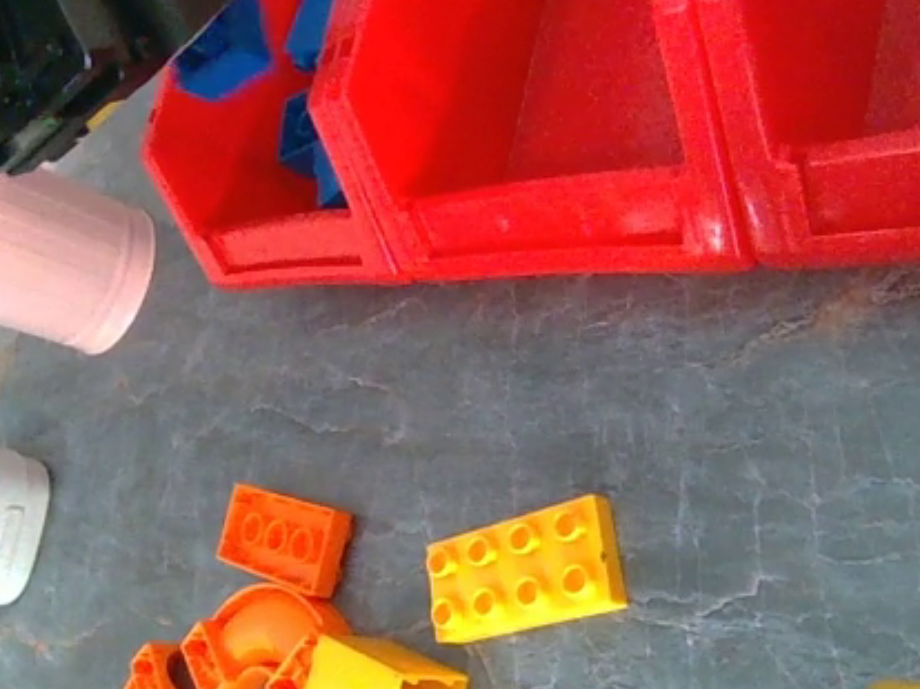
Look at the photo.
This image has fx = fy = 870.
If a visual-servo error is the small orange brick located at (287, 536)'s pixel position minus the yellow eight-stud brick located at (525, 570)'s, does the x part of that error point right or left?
left
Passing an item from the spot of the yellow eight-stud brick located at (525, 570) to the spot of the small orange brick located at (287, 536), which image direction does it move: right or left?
left
